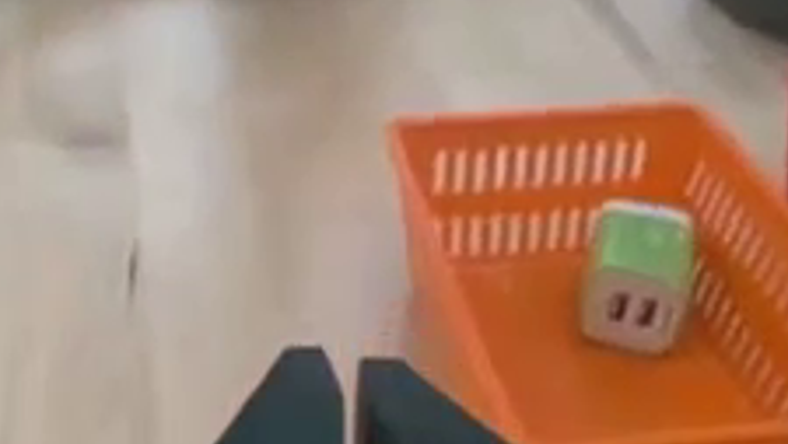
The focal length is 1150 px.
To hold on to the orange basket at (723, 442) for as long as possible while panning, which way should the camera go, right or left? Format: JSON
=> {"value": "right"}
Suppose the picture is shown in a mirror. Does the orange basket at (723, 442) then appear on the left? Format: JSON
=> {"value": "yes"}
